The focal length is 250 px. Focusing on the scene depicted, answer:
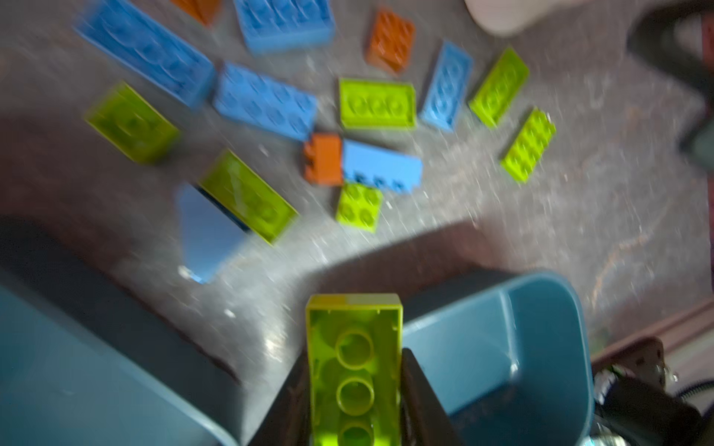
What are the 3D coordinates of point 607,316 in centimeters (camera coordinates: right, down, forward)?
(31.4, 11.0, 31.0)

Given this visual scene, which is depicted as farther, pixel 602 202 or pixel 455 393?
pixel 602 202

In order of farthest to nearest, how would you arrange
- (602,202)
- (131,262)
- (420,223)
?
1. (602,202)
2. (420,223)
3. (131,262)

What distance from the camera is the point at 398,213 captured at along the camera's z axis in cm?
23.0

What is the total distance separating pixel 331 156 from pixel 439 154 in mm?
113

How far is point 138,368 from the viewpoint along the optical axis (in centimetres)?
12.5

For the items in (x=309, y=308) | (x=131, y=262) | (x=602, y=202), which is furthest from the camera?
(x=602, y=202)

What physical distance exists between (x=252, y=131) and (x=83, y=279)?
5.33 inches

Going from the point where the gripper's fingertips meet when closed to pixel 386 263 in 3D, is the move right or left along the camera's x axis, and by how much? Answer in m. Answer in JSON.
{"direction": "right", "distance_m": 0.030}

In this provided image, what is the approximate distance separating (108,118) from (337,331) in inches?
7.37

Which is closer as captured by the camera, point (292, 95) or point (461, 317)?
point (292, 95)

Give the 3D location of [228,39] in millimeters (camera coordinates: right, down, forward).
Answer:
(-93, -126, 186)

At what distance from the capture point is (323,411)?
0.269ft

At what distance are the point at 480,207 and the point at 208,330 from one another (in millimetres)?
264

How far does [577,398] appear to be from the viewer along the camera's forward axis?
0.717 ft

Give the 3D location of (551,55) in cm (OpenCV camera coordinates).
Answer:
(20.9, -16.5, 26.5)

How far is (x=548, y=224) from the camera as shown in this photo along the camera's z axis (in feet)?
0.910

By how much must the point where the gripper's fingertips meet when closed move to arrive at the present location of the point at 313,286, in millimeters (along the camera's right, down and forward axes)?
(-34, 1, 119)

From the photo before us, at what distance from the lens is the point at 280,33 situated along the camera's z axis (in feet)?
0.577

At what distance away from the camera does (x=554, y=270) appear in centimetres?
28.3

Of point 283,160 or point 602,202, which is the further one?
point 602,202

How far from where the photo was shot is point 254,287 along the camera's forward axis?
0.201 m

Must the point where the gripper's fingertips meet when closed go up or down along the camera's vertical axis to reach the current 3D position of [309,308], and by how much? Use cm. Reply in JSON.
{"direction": "up", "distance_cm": 2.4}

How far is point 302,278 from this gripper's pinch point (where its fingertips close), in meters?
0.124

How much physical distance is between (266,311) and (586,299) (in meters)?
0.363

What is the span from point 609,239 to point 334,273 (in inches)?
13.33

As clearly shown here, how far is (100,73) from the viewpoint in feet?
0.552
